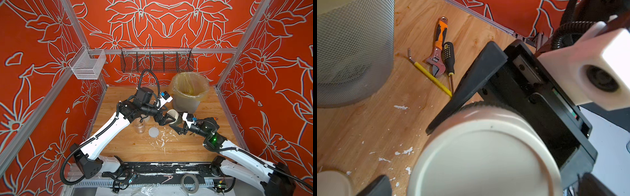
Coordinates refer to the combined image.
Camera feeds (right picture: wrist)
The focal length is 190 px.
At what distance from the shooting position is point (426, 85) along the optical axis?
47.3cm

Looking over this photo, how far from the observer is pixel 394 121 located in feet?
1.369

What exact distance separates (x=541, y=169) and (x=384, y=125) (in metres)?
0.383

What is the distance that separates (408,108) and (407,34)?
0.207 metres

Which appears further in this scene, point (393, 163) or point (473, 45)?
point (473, 45)

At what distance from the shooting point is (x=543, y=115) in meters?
0.150

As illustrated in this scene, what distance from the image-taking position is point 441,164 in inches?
3.54

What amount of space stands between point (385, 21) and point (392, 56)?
129mm

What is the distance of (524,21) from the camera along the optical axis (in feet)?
2.261

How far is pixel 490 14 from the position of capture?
2.338 ft

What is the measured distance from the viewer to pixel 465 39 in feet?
1.891

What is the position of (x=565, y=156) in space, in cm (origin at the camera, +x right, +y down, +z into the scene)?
(6.8, 3.9, 14.1)

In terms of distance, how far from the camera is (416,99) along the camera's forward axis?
0.451 metres

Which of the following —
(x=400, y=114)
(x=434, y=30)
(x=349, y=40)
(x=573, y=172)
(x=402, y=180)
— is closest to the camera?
(x=573, y=172)

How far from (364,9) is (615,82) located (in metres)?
0.282

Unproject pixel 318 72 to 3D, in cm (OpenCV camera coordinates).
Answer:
(-25.9, -4.3, 32.8)

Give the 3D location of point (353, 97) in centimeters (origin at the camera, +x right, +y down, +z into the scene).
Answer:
(-24.3, -0.4, 40.1)

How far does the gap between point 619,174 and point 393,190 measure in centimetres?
57.3

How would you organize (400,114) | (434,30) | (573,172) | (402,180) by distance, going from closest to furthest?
(573,172), (402,180), (400,114), (434,30)

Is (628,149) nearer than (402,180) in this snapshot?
No

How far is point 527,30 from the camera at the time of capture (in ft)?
2.357

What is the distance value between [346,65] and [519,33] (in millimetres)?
607

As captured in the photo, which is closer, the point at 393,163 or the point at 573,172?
the point at 573,172
